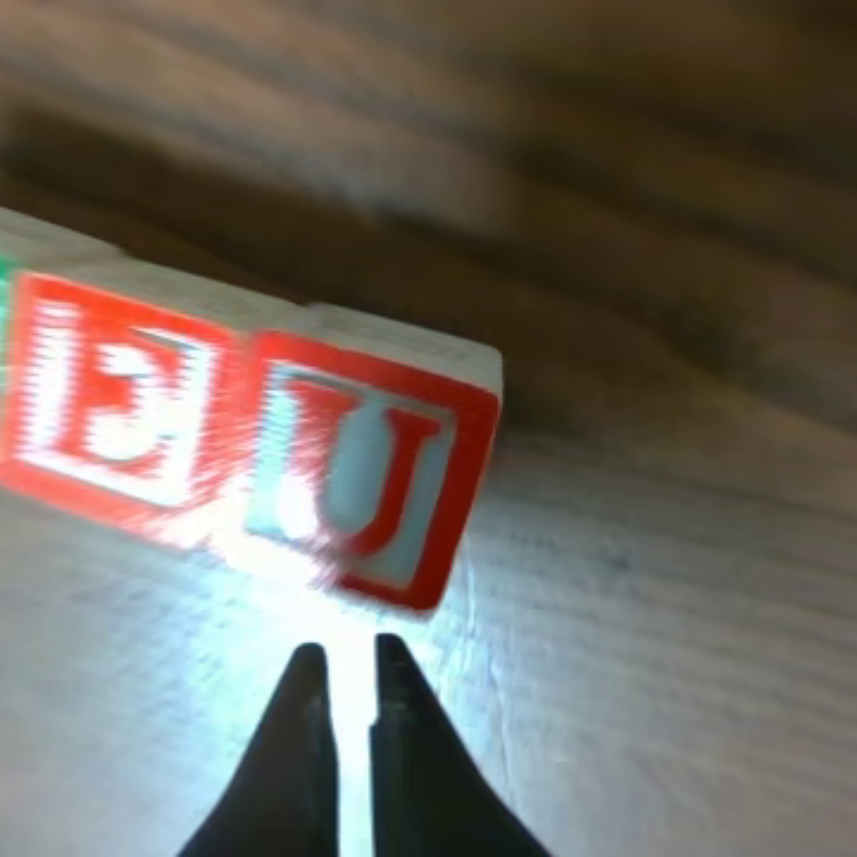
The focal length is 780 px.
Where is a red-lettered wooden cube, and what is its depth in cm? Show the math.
Location: (129, 332)
Endpoints: (11, 349), (231, 425)
Size in pixels = sqrt((231 - 11)^2 + (425 - 349)^2) = 233 px
Actual size ≈ 3.0 cm
Depth = focal length * actual size / size in pixels = 780 * 3.0 / 233 = 10.0 cm
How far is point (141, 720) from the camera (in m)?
0.143
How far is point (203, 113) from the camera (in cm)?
11.4
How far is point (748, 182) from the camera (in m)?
0.101
